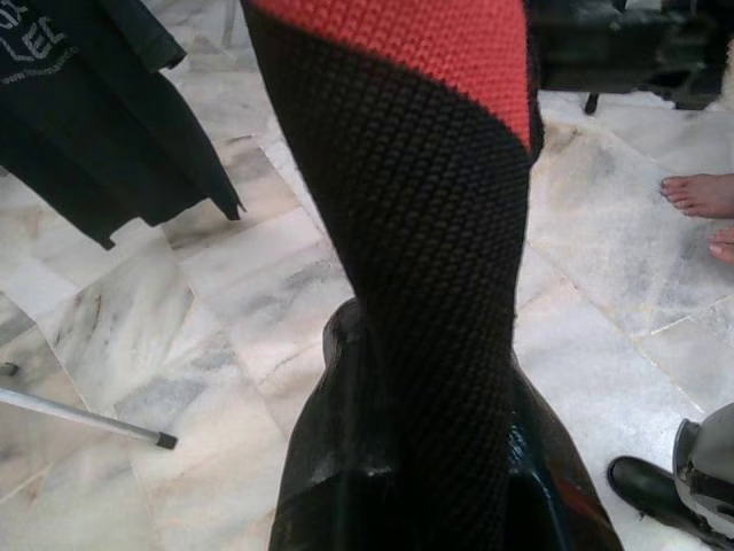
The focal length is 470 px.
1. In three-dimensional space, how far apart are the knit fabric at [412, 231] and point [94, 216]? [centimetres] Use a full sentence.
The actual distance between the knit fabric at [412, 231] and point [94, 216] is close to 98.4 cm.
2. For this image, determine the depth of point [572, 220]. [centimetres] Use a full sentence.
From the viewpoint of this photo, point [572, 220] is 93.1 cm away.
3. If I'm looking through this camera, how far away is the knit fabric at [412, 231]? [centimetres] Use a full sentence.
The knit fabric at [412, 231] has a depth from the camera of 5.3 cm.
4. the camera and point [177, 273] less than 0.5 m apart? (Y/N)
N
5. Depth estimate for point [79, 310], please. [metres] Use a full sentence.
In camera coordinates, point [79, 310] has a depth of 1.054 m.
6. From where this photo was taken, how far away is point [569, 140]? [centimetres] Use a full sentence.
From where the picture was taken, point [569, 140] is about 102.6 cm away.
